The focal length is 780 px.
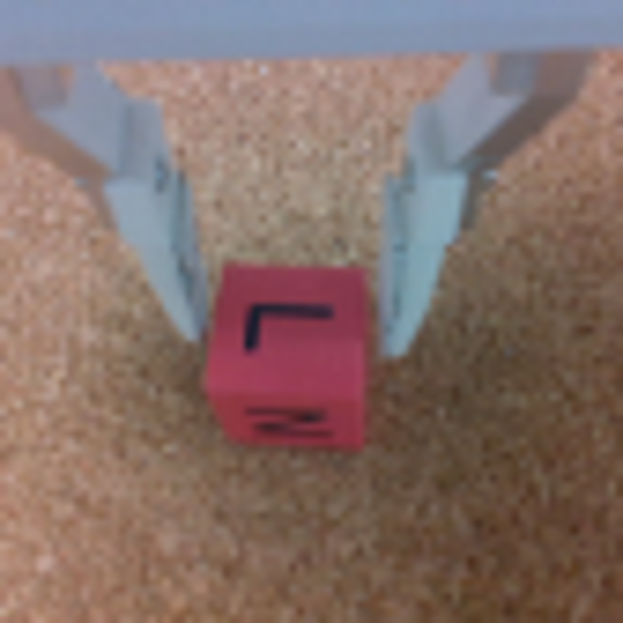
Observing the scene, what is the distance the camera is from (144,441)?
204 mm

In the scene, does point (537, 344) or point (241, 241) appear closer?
point (537, 344)

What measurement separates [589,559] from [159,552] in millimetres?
102

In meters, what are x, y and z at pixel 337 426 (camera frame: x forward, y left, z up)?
(0.185, -0.004, -0.027)

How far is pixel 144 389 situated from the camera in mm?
212

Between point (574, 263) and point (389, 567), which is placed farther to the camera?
point (574, 263)

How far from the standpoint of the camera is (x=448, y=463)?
196 mm

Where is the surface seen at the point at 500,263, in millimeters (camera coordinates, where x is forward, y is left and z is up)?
(224, -52, 14)

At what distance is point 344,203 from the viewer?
0.238 meters

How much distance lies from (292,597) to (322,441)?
37mm

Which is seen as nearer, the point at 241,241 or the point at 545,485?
the point at 545,485

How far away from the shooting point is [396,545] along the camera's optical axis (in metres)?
0.188

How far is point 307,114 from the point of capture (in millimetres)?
256

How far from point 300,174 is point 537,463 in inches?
4.43

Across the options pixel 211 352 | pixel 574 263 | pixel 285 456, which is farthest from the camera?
pixel 574 263

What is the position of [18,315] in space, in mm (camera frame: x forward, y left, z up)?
(226, 86, -1)

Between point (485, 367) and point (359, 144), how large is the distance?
0.085 metres

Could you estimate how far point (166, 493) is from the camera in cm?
19.8

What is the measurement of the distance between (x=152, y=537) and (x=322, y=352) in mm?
66

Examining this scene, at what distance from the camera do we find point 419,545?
0.615ft

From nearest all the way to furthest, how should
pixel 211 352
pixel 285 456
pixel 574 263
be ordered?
pixel 211 352 → pixel 285 456 → pixel 574 263

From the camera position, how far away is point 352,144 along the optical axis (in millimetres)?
249

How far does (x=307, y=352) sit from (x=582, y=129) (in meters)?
0.130
